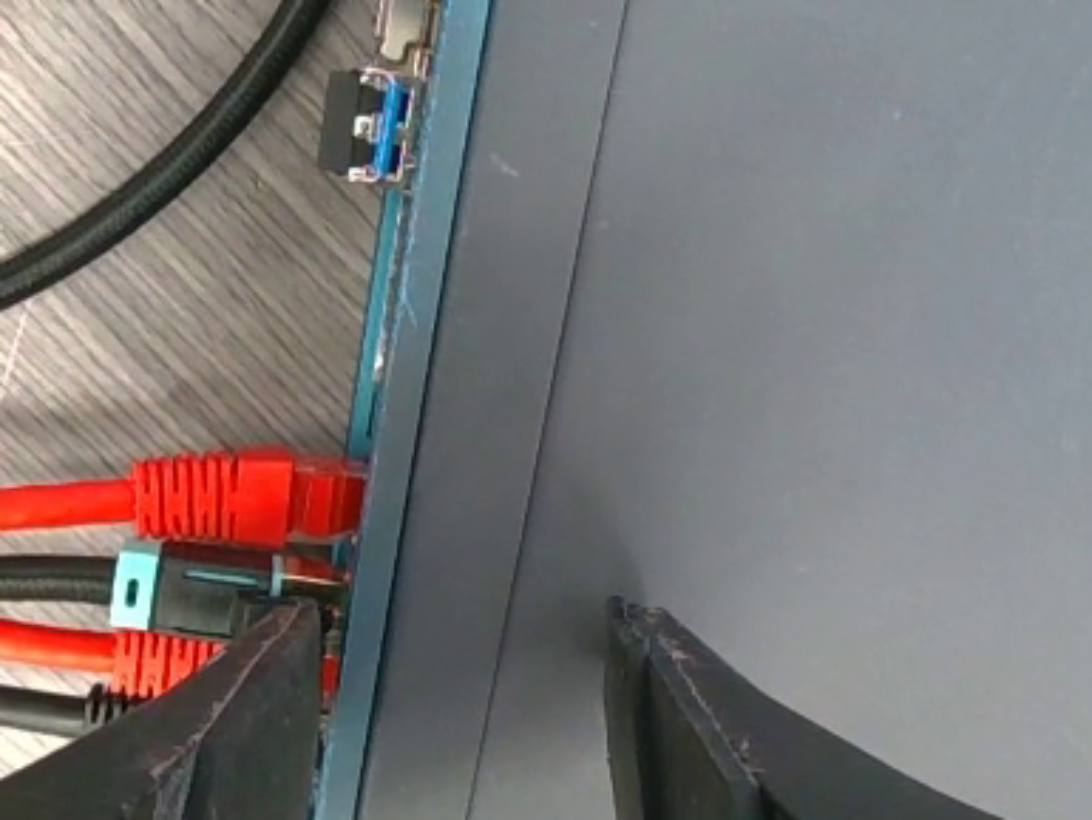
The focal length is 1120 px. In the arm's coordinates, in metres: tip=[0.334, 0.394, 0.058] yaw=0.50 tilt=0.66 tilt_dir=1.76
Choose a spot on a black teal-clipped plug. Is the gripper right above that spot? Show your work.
Black teal-clipped plug: at (185, 583)
Going straight down, the gripper lands at: (460, 629)
Error right in the image ≈ -0.036 m
Error up in the image ≈ 0.006 m
Image right, in the arm's axes = (cos(yaw), sin(yaw)) = (cos(0.50), sin(0.50)) = (0.878, 0.479)
Image up, in the arm's axes = (-sin(yaw), cos(yaw)) = (-0.479, 0.878)
Move = error right × image right + error up × image up = -0.036 × (0.878, 0.479) + 0.006 × (-0.479, 0.878) = (-0.034, -0.012) m
New position = tip + move = (0.334, 0.394) + (-0.034, -0.012) = (0.300, 0.382) m
Distance to move = √((-0.034)² + (-0.012)²) = 0.036 m
Lined up (within 0.02 m)? 0.036 ≥ 0.02, so no
